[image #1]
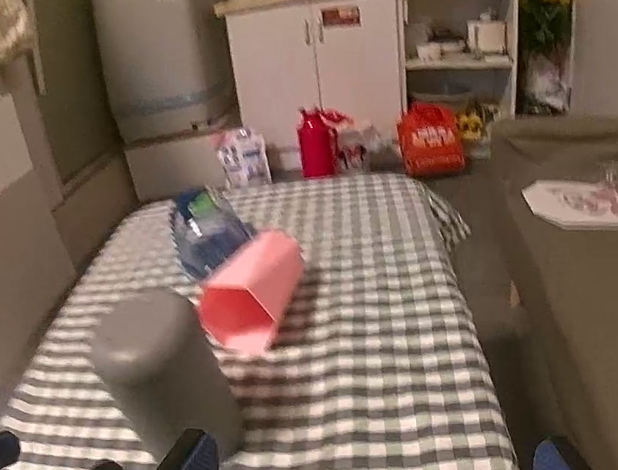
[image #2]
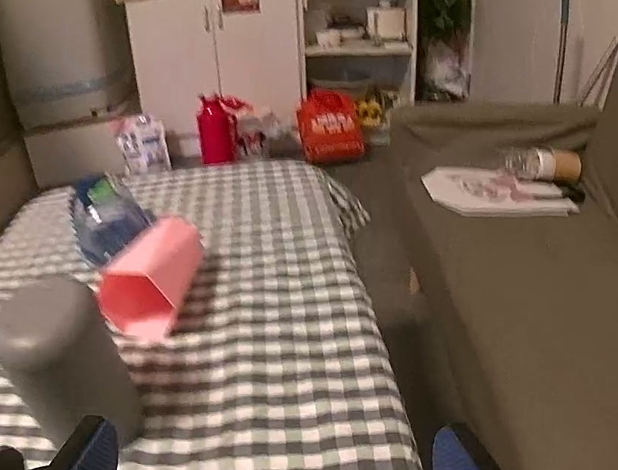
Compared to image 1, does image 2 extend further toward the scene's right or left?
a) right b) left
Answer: a) right
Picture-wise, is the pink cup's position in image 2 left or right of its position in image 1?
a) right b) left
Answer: b) left
